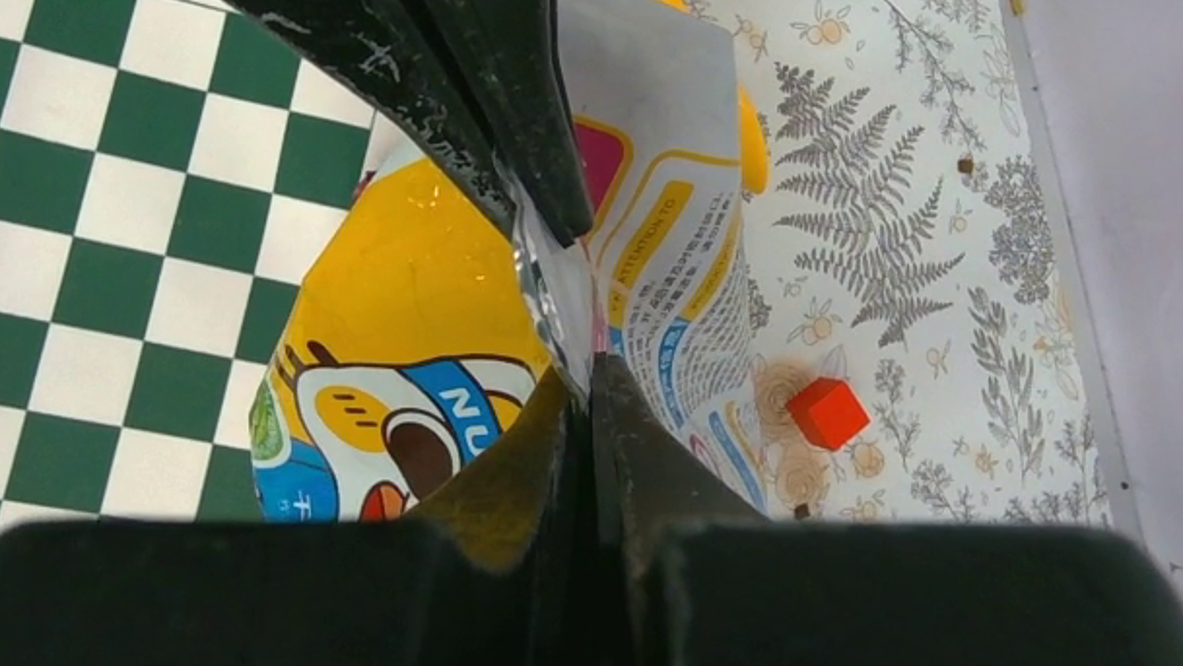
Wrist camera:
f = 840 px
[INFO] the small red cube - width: 3.1 centimetres
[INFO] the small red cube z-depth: 40.2 centimetres
